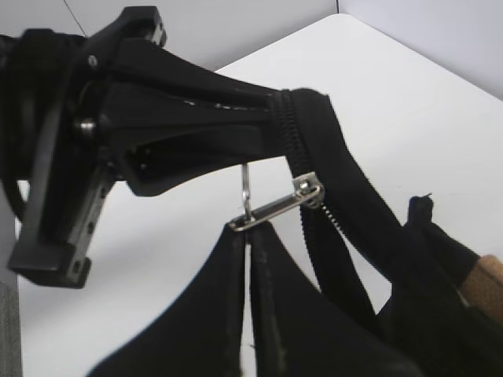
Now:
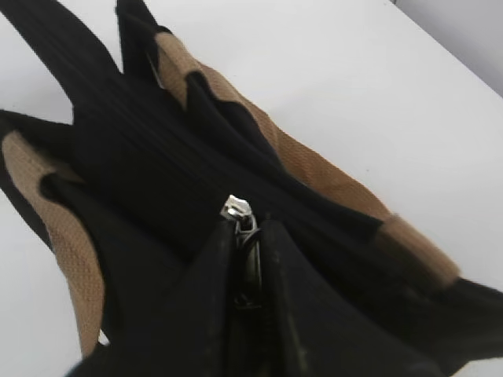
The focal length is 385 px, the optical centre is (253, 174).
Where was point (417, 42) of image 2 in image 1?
out of view
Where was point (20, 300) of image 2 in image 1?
out of view
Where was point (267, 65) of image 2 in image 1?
[446, 216]
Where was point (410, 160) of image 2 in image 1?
out of view
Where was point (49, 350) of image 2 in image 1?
out of view
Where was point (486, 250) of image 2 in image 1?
out of view
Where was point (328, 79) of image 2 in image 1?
out of view
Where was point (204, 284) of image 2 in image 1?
on the gripper
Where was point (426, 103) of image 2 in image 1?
out of view
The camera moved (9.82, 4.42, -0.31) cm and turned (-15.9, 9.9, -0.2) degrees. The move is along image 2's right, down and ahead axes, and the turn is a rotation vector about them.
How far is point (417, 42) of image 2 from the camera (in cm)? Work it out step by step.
Same point in image 1: out of view, so can't triangulate
Depth by eye ≈ 37.4 cm
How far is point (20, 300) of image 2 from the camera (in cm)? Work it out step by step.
Same point in image 1: out of view, so can't triangulate
Depth by eye ≈ 30.3 cm
